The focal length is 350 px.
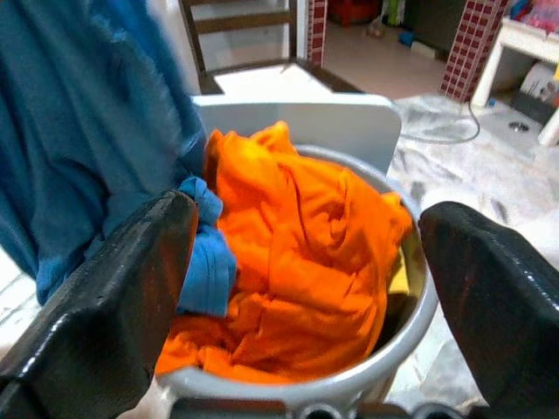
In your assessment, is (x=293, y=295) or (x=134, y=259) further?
(x=293, y=295)

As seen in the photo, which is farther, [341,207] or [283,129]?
[283,129]

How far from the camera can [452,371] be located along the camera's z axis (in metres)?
0.824

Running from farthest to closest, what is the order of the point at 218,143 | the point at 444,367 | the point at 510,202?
the point at 510,202, the point at 444,367, the point at 218,143

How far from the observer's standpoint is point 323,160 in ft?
1.534

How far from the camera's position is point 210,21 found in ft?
3.407

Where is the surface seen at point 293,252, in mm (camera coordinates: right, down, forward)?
(12, 38, 303)

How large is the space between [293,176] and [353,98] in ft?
0.697

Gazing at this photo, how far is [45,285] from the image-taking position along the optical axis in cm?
24.7

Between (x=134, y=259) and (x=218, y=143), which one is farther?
(x=218, y=143)

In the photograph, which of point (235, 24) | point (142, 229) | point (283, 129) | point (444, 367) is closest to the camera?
point (142, 229)

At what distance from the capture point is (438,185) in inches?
51.33

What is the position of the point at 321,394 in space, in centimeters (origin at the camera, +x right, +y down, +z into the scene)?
(2.9, 13.2, 24.7)

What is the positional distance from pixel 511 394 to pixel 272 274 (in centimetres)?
23.1

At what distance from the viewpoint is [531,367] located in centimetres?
6.1

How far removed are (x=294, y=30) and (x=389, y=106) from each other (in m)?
0.799

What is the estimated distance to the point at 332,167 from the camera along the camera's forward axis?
0.346 metres

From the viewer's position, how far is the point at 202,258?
0.915 feet

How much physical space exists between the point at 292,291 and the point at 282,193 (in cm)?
8.6

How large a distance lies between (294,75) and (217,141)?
78.9 centimetres

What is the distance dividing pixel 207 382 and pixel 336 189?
18.9 centimetres

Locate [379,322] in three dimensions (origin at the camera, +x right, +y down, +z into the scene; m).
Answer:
(0.089, 0.102, 0.314)

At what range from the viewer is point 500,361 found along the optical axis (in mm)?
68
